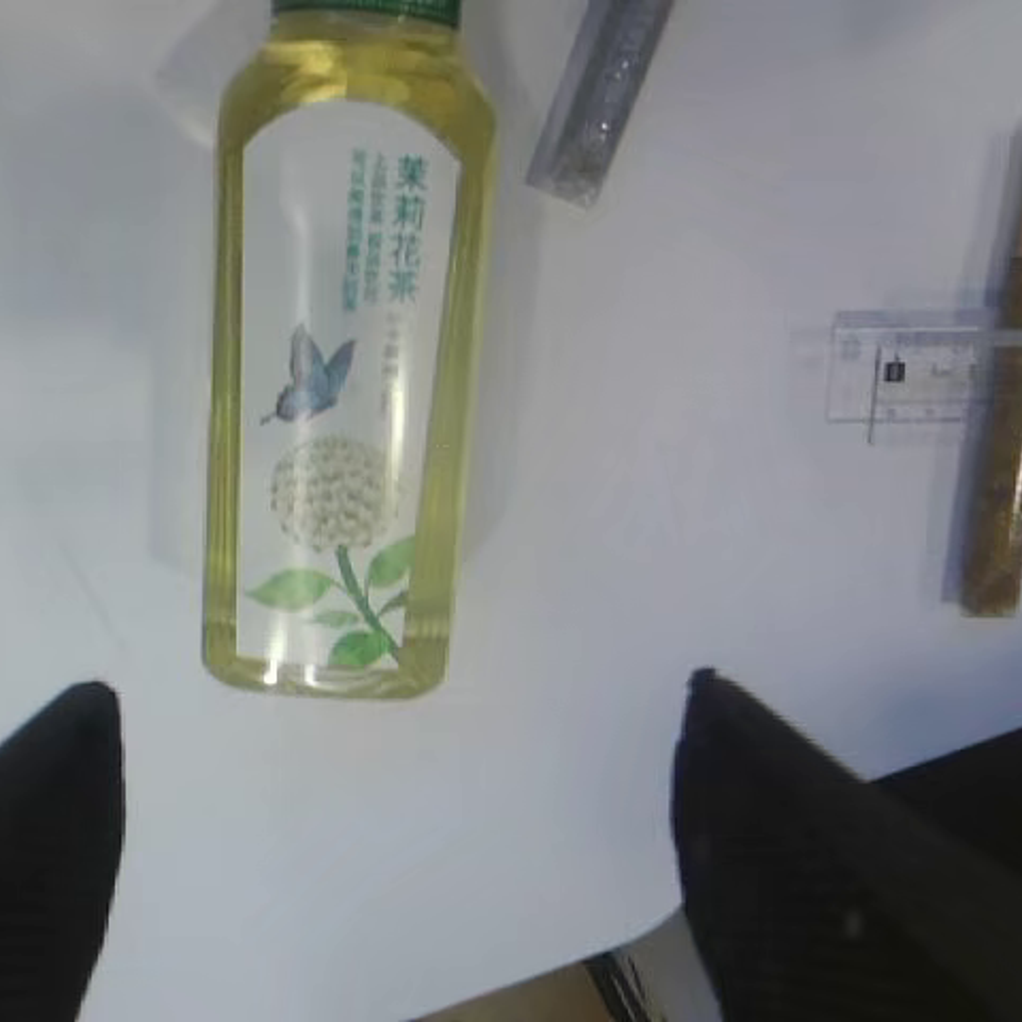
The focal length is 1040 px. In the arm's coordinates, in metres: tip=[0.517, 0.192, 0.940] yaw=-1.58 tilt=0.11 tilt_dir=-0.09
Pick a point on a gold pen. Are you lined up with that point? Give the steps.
Gold pen: pixel (1010, 384)
Spot straight below the gripper: (390, 498)
Error right in the picture ≈ 0.163 m
Error up in the picture ≈ 0.016 m
Picture right, in the arm's axes = (cos(yaw), sin(yaw)) = (cos(-1.58), sin(-1.58)) = (-0.009, -1.000)
Picture up, in the arm's axes = (-sin(yaw), cos(yaw)) = (1.000, -0.009)
Move = error right · picture right + error up · picture up = 0.163 · (-0.009, -1.000) + 0.016 · (1.000, -0.009) = (0.015, -0.163) m
Goal = tip + move = (0.517, 0.192) + (0.015, -0.163) = (0.532, 0.029) m
Length of the move = √(0.015² + (-0.163)²) = 0.164 m
Lined up (within 0.02 m)? 0.164 ≥ 0.02, so no
